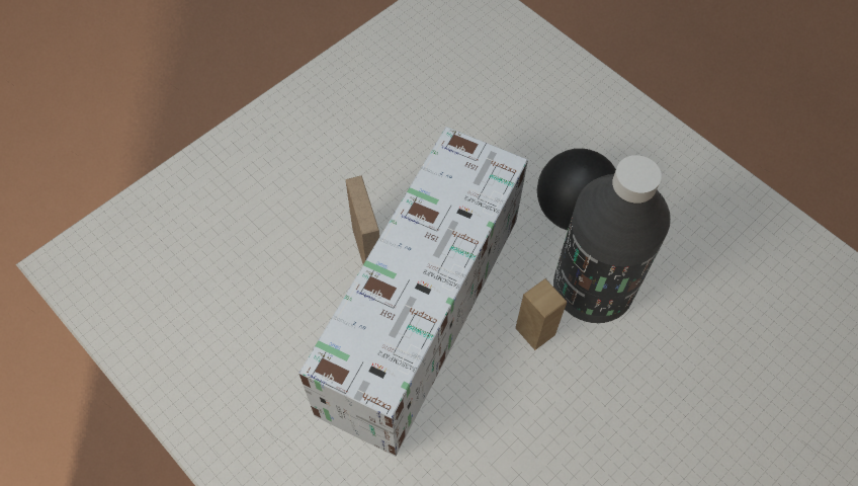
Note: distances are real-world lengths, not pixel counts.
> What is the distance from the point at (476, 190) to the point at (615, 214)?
4.5 in
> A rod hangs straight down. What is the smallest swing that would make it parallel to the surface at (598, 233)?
32 degrees
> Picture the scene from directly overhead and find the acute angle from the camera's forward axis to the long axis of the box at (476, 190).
26 degrees
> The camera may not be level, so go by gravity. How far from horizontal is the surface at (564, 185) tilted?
39 degrees
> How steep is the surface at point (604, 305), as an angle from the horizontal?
90 degrees
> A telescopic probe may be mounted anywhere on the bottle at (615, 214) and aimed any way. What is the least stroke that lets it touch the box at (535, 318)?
0.9 in
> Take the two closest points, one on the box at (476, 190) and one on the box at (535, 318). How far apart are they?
1.5 in
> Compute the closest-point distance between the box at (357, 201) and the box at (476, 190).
0.3 in
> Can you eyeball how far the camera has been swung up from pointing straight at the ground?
29 degrees
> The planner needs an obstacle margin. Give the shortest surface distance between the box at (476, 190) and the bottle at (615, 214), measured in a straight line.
1.9 in
